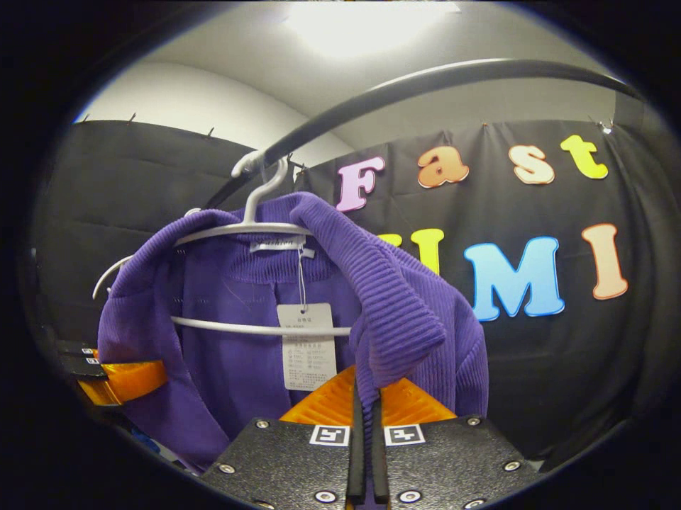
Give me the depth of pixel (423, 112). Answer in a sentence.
Pixel (423, 112) sits about 192.4 centimeters away.
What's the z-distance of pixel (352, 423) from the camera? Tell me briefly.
Around 7.3 centimeters.
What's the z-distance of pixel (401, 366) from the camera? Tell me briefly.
Looks like 9.5 centimeters.
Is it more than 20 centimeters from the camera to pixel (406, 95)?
no
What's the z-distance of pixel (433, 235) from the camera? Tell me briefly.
80.7 centimeters or so.
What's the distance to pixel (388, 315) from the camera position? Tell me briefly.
About 10.1 centimeters from the camera.
